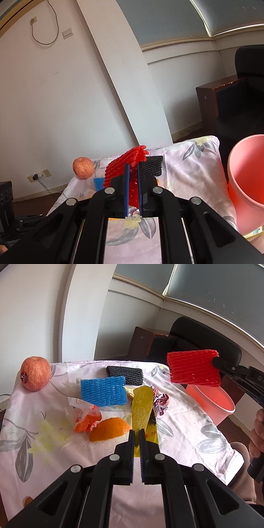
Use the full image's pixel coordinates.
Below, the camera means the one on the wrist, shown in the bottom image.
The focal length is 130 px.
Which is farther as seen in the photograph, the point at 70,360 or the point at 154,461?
the point at 70,360

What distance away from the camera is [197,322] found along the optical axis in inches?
41.96

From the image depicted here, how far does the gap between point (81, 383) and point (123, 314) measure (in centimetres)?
120.0

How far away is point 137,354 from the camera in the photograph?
3.149 ft

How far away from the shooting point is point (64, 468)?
14.3 cm

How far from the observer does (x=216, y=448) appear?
234mm

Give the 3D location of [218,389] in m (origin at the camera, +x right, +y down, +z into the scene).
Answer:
(0.390, -0.034, 0.468)

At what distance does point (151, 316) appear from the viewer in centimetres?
137.6

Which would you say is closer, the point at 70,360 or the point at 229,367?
the point at 229,367

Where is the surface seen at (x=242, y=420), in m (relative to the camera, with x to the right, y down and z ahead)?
(1.411, 0.290, 1.114)

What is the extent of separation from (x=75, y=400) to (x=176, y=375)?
174mm

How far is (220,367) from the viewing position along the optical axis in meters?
0.156

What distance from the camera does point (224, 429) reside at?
1.060 m

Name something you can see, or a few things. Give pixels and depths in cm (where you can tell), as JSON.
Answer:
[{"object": "apple", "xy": [35, 373], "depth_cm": 20.6}, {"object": "flowered tablecloth", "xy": [189, 426], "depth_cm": 27.9}, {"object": "red foam net", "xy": [193, 368]}, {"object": "blue foam net", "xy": [103, 392]}, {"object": "pink bin", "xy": [214, 404], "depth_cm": 31.9}, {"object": "black foam net", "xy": [126, 373]}]

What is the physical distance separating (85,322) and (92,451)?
80.6 centimetres

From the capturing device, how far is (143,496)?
0.456 feet

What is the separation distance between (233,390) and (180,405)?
0.536 meters

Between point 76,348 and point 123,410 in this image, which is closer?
point 123,410
